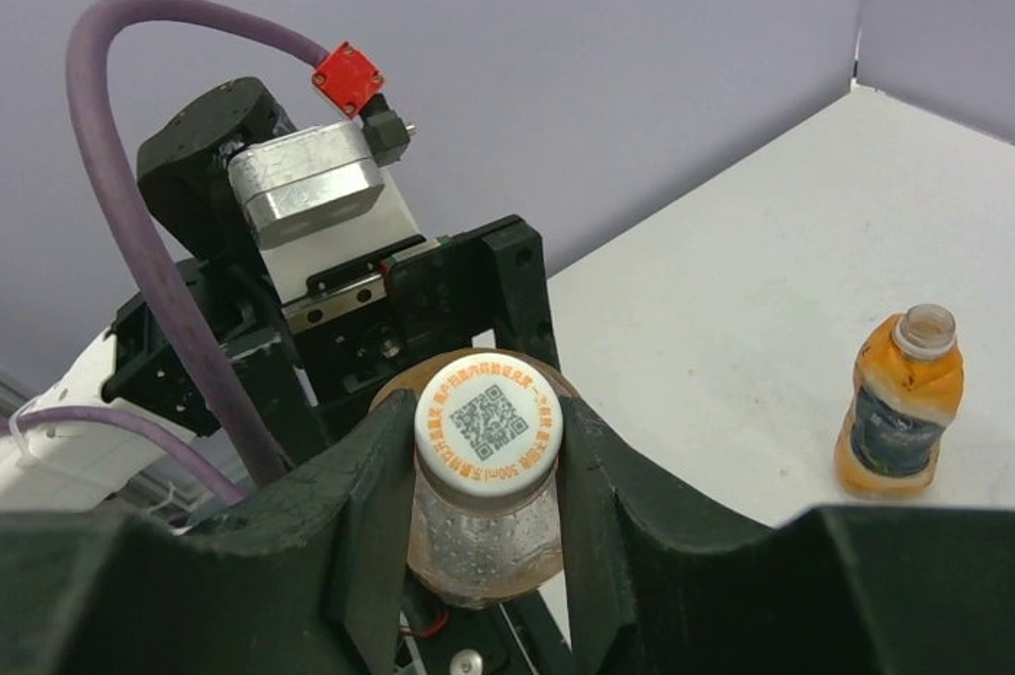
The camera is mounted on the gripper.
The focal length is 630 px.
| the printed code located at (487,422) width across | 1.1 cm. |
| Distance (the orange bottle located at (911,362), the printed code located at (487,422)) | 36.1 cm. |
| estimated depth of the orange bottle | 37.9 cm. |
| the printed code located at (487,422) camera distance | 12.2 cm. |
